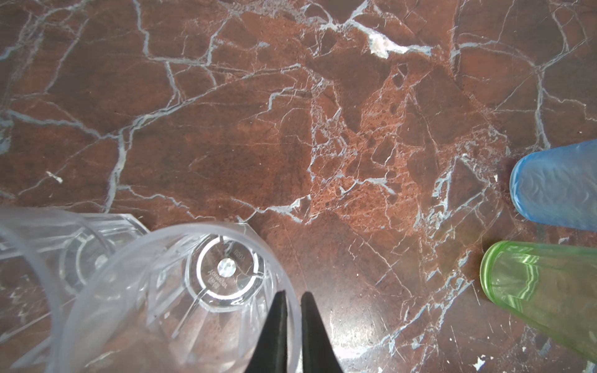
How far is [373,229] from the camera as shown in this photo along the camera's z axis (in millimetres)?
186

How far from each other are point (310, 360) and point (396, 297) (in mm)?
160

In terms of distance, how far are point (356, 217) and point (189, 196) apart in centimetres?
13.9

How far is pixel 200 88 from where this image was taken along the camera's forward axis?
16.9 centimetres

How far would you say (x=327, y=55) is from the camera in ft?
0.609

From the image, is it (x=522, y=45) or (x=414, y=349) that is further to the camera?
(x=522, y=45)

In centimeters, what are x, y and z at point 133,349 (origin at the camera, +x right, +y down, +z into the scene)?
(-12.1, 11.3, 15.4)

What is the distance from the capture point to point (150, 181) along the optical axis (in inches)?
6.33

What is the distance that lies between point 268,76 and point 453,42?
0.185 metres

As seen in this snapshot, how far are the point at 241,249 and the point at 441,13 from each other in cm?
27.9

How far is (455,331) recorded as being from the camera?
19.5cm

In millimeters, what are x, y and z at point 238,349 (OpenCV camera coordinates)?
(-47, 121, 165)

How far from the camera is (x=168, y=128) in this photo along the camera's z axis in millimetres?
164

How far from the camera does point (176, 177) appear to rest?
0.164 metres

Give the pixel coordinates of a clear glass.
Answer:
(180, 291)

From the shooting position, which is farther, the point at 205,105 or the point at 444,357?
the point at 444,357

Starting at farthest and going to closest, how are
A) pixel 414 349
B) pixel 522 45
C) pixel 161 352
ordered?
pixel 522 45 → pixel 414 349 → pixel 161 352

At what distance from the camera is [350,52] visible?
7.44 inches
